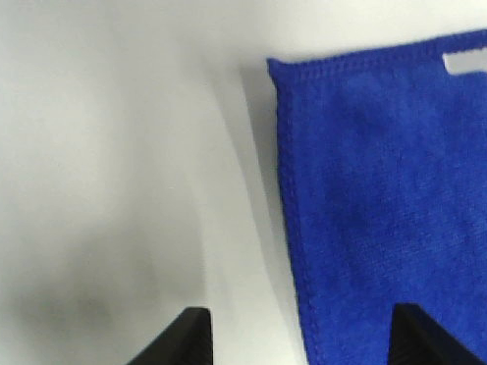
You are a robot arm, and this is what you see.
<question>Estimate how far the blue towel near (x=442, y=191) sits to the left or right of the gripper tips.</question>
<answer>Right 4.9 centimeters</answer>
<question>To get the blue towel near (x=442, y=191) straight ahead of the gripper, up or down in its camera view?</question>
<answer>Up</answer>
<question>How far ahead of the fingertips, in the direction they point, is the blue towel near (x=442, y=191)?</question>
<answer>Around 5.3 centimeters</answer>
